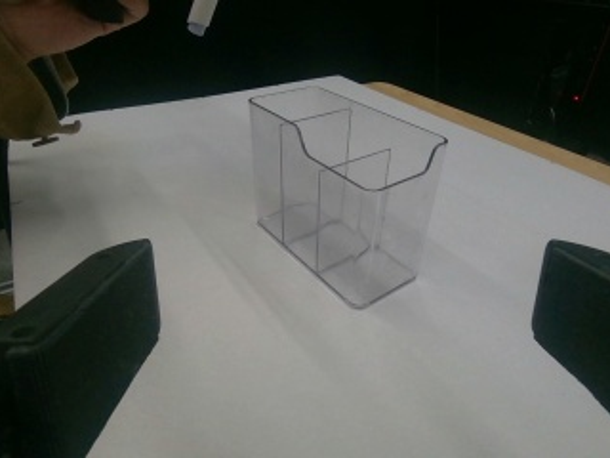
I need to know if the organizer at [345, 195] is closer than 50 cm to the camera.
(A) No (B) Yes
(B)
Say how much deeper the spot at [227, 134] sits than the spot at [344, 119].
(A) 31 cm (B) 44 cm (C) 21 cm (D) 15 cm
(C)
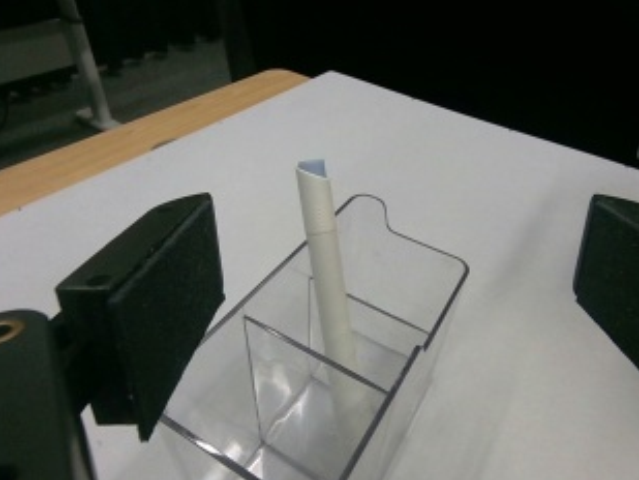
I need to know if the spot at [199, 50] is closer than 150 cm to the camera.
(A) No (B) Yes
(A)
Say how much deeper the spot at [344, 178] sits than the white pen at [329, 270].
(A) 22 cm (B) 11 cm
(A)
